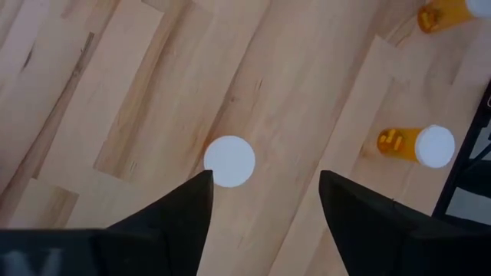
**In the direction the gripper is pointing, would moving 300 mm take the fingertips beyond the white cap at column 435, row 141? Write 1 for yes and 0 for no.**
1

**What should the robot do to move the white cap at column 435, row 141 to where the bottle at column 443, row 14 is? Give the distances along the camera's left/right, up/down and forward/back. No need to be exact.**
34 mm right, 151 mm up and 31 mm forward

